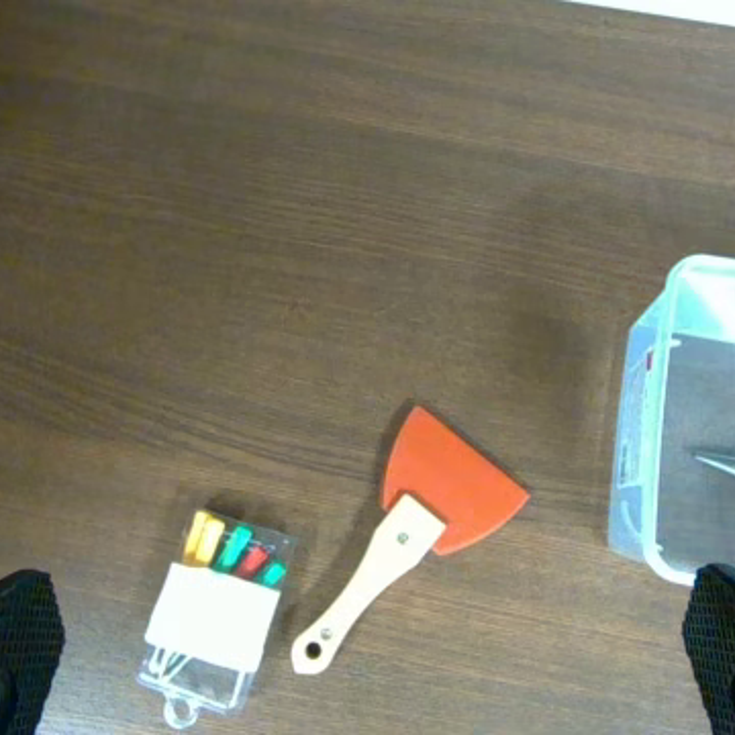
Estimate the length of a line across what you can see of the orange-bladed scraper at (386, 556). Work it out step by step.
Actual size ≈ 18.0 cm
Edge pixels: (294, 670), (473, 450)
Apparent size = √((473 - 294)² + (670 - 450)²) = 284 px
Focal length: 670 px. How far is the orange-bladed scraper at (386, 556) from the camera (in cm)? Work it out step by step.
Distance from the camera = focal length · actual size / apparent size = 670 · 18.0 / 284 = 42.5 cm
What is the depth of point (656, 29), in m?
0.539
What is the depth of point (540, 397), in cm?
46.5
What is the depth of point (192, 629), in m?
0.404
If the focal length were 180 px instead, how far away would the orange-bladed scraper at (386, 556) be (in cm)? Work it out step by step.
Distance from the camera = focal length · actual size / apparent size = 180 · 18.0 / 284 = 11.4 cm
